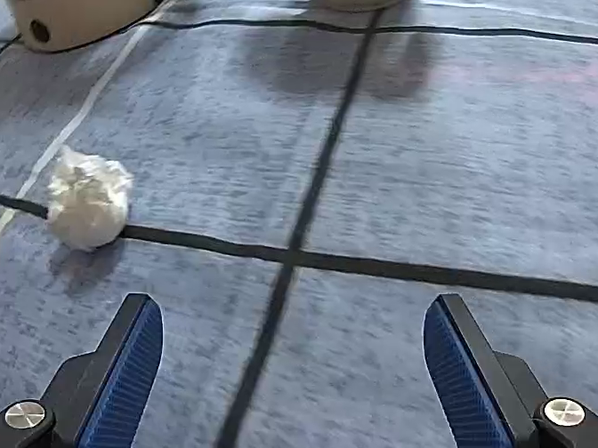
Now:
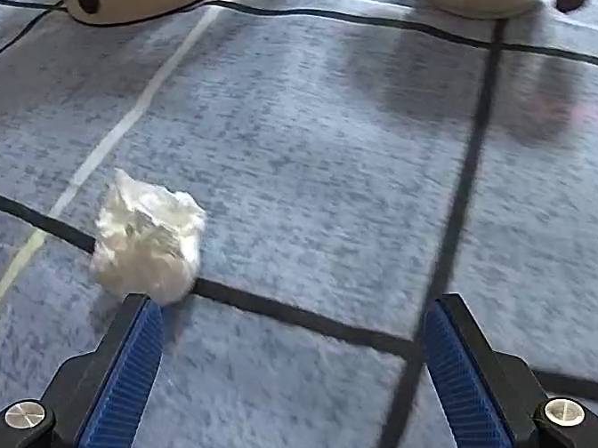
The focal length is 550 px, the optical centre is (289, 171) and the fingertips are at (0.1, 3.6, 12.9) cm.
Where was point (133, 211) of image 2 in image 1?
[74, 169]
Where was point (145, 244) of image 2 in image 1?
[83, 193]
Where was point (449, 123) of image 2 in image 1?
[324, 93]
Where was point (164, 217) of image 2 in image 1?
[97, 174]
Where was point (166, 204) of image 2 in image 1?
[100, 167]
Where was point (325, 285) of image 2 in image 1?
[222, 218]
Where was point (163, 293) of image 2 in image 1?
[99, 232]
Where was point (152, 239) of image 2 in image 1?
[88, 189]
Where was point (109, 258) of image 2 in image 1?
[59, 210]
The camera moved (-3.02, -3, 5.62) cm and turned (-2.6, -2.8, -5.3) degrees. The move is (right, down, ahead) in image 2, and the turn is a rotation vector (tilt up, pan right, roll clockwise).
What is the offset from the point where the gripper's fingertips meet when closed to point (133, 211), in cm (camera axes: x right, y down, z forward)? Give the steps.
Match in image 1: (74, 169)
Lens distortion: small
With the camera's turn undone = (74, 169) rotated by (2.6, 2.8, 5.3) degrees = (106, 126)
Shift in y = 126 - 211 = -85 px
Pixels from centre = 126 - 171 = -45 px
Depth = (focal length * move down - pixels from centre * move ahead) / shift = (550 * (-3) - (-45) * 5.62) / (-85) = (-1650 - (-252.9)) / (-85) = -1397.1 / (-85) = 16.4 cm
Right of the camera = (x - centre x) * depth / focal length = (133 - 289) * 16.4 / 550 = -4.7 cm
Down from the camera = (y - centre y) * depth / focal length = (211 - 171) * 16.4 / 550 = 1.2 cm
From the fingertips = (right, down, depth) - fingertips = (-4.7, 1.2, 16.4) - (0.1, 3.6, 12.9) = (-4.8, -2.4, 3.5) cm
Between the fingers? no
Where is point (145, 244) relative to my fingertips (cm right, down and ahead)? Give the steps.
Match in image 1: (83, 193)
Lens distortion: small
With the camera's turn undone = (83, 193) rotated by (2.6, 2.8, 5.3) degrees = (113, 150)
Shift in y = 150 - 244 = -94 px
Pixels from centre = 150 - 171 = -21 px
Depth = (focal length * move down - pixels from centre * move ahead) / shift = (550 * (-3) - (-21) * 5.62) / (-94) = (-1650 - (-118.02)) / (-94) = -1531.98 / (-94) = 16.3 cm
Right of the camera = (x - centre x) * depth / focal length = (145 - 289) * 16.3 / 550 = -4.3 cm
Down from the camera = (y - centre y) * depth / focal length = (244 - 171) * 16.3 / 550 = 2.2 cm
From the fingertips = (right, down, depth) - fingertips = (-4.3, 2.2, 16.3) - (0.1, 3.6, 12.9) = (-4.4, -1.4, 3.4) cm
Between the fingers? no
